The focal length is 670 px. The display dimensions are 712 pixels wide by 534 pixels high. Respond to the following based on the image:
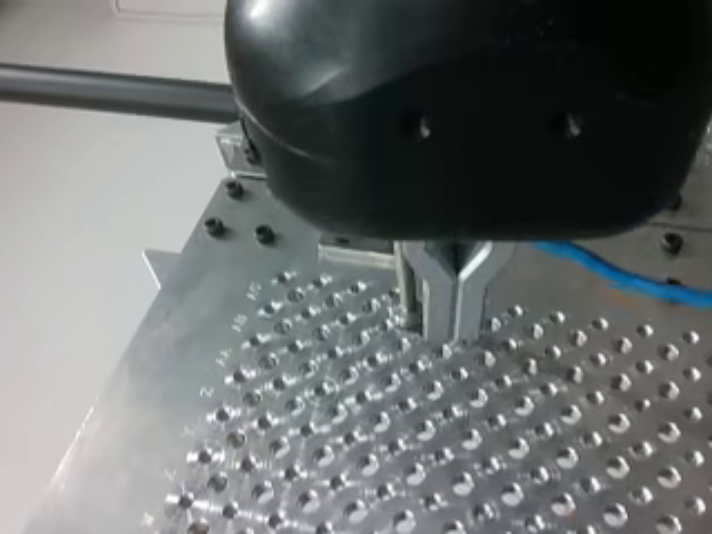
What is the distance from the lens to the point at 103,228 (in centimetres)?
143.2

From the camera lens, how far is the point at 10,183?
1.550 metres

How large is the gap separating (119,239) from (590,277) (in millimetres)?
1234

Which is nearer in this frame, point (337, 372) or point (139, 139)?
point (337, 372)

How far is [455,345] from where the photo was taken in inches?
12.34

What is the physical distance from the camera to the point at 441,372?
30.5cm

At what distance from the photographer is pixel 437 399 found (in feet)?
0.973

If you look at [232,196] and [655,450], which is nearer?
[655,450]

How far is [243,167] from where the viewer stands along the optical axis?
413 millimetres

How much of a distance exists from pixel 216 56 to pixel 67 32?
1.529ft

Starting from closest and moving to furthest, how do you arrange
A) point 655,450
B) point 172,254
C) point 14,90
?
point 655,450
point 172,254
point 14,90

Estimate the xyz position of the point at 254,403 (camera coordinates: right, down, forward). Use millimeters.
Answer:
(-46, 63, 311)

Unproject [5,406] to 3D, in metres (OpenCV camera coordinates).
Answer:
(-0.611, 0.244, 1.225)

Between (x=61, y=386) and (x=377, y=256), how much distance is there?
105.5cm

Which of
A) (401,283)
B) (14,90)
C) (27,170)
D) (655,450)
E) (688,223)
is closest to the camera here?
(655,450)

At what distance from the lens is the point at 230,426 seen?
30.4 cm

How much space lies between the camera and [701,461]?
0.260 meters

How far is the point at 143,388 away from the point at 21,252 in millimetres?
1249

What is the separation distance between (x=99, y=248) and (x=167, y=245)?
0.473 feet

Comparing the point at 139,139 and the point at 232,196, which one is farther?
the point at 139,139

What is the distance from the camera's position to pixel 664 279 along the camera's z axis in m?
0.324

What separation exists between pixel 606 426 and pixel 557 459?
26 millimetres

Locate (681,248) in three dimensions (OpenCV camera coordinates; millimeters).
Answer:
(165, -10, 335)
